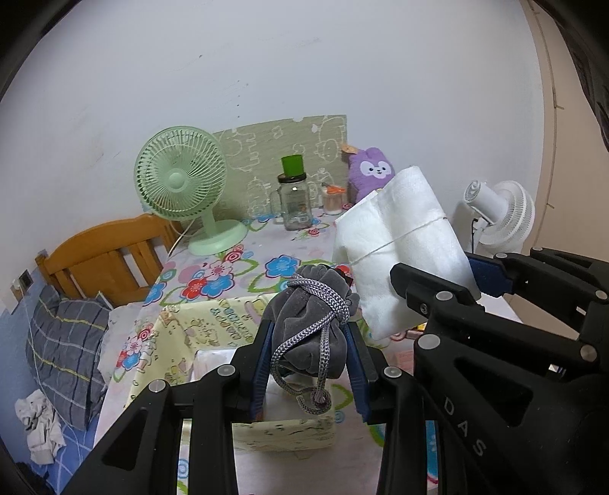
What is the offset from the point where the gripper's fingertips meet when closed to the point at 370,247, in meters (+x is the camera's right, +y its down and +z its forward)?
(0.039, -0.046, 0.007)

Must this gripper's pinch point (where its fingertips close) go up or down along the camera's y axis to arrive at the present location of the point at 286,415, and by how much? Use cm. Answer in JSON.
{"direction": "down", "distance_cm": 12.9}

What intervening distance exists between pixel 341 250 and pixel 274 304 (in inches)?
2.20

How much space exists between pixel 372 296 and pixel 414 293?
41mm

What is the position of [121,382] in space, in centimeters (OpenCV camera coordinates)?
(-30.3, 19.1, 25.7)

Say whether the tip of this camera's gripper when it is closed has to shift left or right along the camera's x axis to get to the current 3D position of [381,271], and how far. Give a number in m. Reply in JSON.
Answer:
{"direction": "right", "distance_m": 0.044}

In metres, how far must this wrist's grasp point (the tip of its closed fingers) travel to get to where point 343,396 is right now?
0.170

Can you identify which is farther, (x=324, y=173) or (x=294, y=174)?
(x=324, y=173)

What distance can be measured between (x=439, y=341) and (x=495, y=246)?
2.658ft

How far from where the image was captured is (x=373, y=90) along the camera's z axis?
52.3 centimetres

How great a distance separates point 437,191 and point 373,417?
868 millimetres

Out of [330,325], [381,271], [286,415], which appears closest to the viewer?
[330,325]

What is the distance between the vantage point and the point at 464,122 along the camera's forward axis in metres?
0.580

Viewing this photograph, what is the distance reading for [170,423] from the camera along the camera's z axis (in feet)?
0.172

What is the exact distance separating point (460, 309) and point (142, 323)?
0.494 metres

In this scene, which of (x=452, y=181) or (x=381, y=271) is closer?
(x=381, y=271)

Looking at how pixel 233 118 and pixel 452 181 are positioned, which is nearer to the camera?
pixel 233 118

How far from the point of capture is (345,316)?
0.113 m

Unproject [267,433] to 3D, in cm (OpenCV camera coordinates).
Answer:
(-2.8, 12.2, 13.7)

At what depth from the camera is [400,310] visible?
5.00 inches

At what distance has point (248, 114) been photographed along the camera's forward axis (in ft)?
1.750

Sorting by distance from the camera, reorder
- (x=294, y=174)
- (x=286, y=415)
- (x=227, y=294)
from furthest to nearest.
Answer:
(x=294, y=174) > (x=227, y=294) > (x=286, y=415)

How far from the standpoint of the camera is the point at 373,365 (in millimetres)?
79

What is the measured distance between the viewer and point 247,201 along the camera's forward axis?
0.680 metres

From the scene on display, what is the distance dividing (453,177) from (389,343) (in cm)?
73.5

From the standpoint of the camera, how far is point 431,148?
0.638 m

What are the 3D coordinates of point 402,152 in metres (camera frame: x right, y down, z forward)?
(0.307, -0.363, 0.643)
